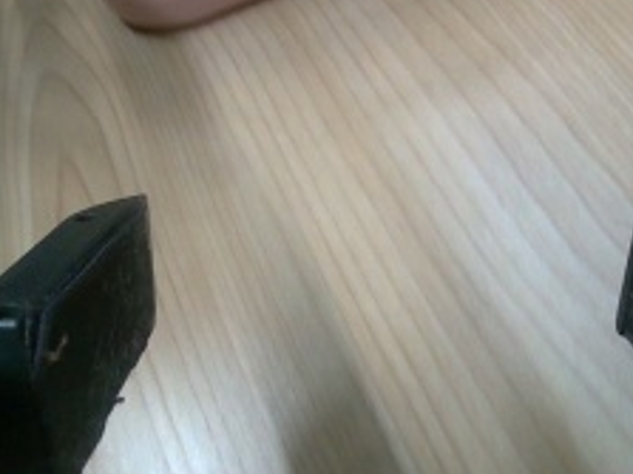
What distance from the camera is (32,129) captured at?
18.4 cm

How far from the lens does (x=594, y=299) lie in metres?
0.133

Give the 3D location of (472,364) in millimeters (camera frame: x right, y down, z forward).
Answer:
(33, 27, 131)

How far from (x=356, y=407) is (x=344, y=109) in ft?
0.265

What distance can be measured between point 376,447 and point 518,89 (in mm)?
100

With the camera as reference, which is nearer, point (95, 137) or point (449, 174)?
point (449, 174)

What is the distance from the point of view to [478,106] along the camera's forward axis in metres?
0.163

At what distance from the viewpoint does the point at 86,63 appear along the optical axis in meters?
0.195

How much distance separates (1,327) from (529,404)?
10.0cm

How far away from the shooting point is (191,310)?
147 mm

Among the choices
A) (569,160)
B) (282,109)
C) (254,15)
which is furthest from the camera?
(254,15)

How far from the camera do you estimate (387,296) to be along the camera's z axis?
141 mm

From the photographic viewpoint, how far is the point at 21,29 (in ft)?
0.684

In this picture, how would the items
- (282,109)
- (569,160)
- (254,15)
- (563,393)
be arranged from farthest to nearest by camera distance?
(254,15) > (282,109) > (569,160) > (563,393)

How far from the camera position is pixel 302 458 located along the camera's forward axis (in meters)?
0.127

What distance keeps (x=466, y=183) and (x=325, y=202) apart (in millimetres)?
36

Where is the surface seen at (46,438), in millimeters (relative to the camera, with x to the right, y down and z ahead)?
(-29, 22, 67)

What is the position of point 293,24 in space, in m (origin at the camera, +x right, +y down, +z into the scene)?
(-0.007, -0.066, 0.189)

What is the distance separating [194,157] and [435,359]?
84 mm

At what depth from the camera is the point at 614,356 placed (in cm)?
12.7

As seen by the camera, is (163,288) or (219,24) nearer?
(163,288)

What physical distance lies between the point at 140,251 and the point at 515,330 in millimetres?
82

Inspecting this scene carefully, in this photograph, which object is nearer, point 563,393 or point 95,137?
point 563,393
